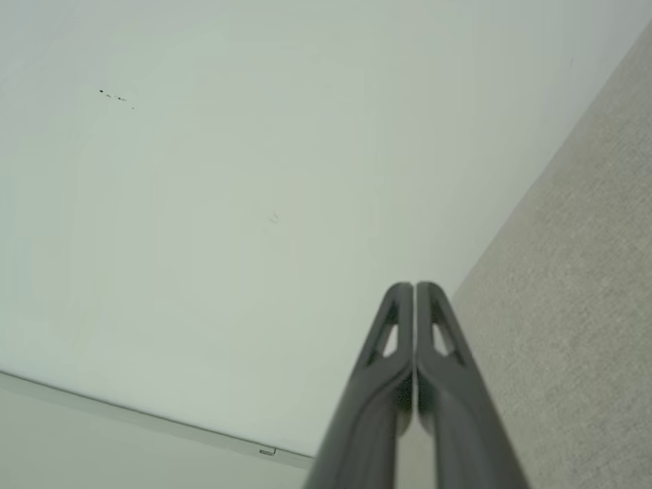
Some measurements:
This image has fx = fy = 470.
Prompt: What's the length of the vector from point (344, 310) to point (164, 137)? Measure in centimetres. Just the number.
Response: 39

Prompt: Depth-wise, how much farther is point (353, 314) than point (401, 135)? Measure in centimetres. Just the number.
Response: 20

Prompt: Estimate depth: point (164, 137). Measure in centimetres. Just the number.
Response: 72

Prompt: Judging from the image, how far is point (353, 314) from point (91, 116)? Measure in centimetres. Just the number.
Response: 49

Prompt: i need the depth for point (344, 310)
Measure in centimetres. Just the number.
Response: 84

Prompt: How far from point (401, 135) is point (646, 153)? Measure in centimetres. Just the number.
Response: 40

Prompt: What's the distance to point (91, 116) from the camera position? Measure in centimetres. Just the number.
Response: 68

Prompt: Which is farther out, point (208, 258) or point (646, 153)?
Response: point (208, 258)

